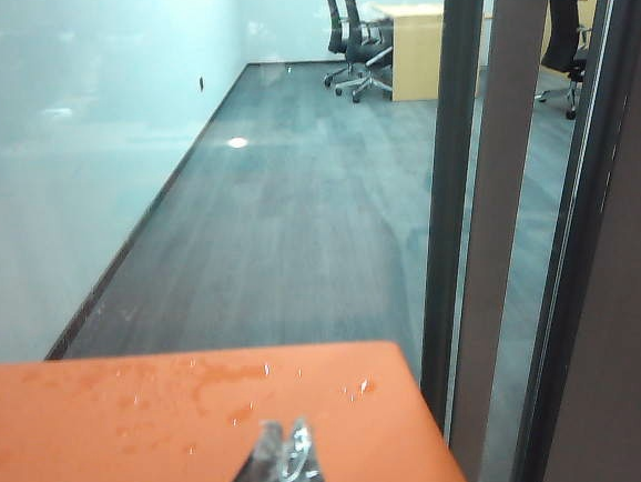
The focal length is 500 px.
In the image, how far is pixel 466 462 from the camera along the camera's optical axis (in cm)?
51.8

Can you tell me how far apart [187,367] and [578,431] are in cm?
40.4

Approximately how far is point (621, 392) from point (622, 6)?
33.3 cm

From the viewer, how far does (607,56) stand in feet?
1.263

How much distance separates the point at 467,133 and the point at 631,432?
31.5 cm

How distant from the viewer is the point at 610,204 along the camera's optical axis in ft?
1.394

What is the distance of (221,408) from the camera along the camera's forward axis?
1.421 feet

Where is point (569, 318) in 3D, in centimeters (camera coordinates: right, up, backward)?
(24.3, -7.5, -49.0)

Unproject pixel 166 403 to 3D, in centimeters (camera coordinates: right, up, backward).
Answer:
(-13.1, -13.9, -44.2)

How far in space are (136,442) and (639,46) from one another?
491 mm

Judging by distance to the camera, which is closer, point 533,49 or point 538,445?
point 533,49

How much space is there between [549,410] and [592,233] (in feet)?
0.722

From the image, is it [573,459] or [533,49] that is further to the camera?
[573,459]

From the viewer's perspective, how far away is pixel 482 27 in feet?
1.417

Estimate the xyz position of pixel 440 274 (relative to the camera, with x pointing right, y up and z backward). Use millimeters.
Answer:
(133, -37, -552)

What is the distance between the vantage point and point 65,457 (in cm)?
39.6

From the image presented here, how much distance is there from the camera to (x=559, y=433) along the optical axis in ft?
1.816

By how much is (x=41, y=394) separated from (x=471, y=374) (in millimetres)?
388

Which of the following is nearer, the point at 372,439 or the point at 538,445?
the point at 372,439

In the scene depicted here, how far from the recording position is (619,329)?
44.8 centimetres

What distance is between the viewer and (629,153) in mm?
401
